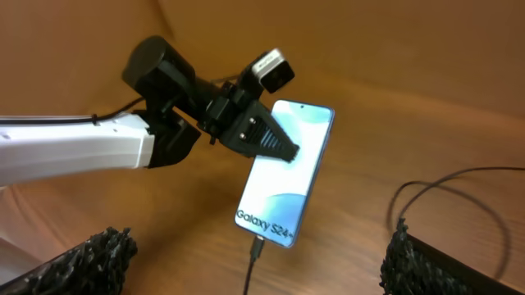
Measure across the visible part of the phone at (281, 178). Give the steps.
Actual size ≈ 15.1 cm
Endpoints: (262, 236), (306, 104)
Size in pixels = √((306 − 262)² + (236 − 104)²) = 139 px
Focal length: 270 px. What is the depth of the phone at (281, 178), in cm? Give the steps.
Depth = focal length × actual size / size in pixels = 270 × 15.1 / 139 = 29.3 cm
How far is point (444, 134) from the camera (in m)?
0.594
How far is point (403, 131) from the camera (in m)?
0.618
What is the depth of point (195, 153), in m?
0.696
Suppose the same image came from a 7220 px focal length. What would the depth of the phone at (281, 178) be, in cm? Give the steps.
Depth = focal length × actual size / size in pixels = 7220 × 15.1 / 139 = 784.3 cm
